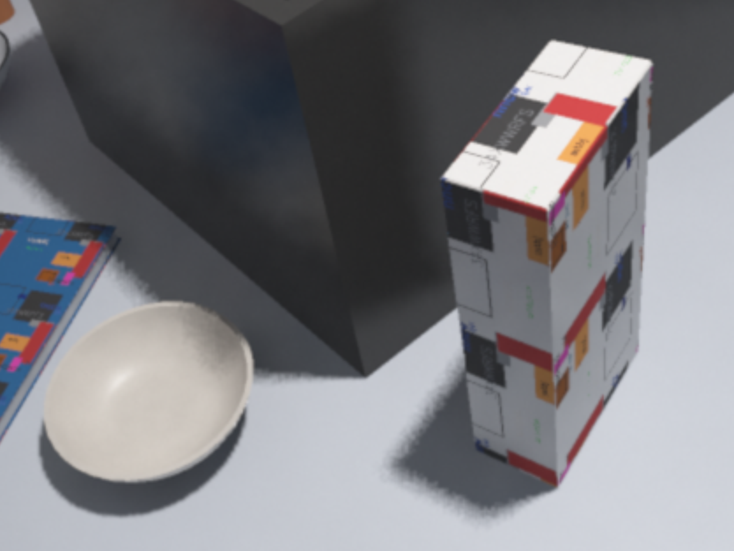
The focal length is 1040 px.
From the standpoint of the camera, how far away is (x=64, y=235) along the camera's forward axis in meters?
0.636

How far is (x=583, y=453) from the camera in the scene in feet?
1.642

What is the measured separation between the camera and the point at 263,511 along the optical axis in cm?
50.0

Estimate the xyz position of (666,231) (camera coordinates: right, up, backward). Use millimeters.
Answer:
(158, 24, -585)

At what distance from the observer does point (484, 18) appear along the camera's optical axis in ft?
1.513

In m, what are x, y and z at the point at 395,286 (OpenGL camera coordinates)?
(0.013, -0.005, -0.520)

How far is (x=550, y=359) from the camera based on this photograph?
42.2 cm

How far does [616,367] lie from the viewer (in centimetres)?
50.9

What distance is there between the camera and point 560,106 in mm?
395

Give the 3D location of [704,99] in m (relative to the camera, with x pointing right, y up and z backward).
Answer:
(0.194, 0.103, -0.632)

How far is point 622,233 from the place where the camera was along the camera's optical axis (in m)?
0.445

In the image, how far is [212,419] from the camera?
535mm
